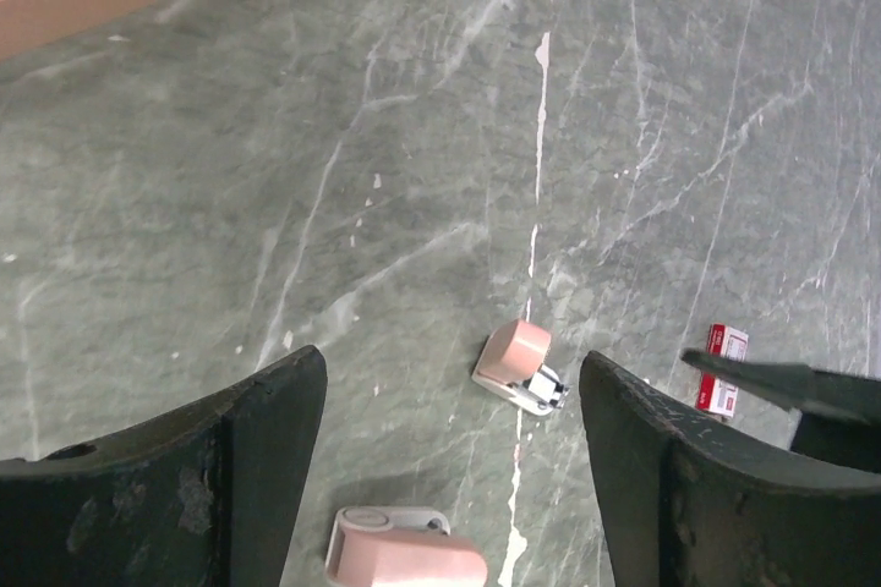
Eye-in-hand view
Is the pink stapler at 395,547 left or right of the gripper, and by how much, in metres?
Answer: left by 0.025 meters
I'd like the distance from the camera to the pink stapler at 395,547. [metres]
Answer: ~0.219 meters
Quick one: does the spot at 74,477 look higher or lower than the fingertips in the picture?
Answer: lower
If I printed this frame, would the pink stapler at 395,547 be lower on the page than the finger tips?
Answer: yes
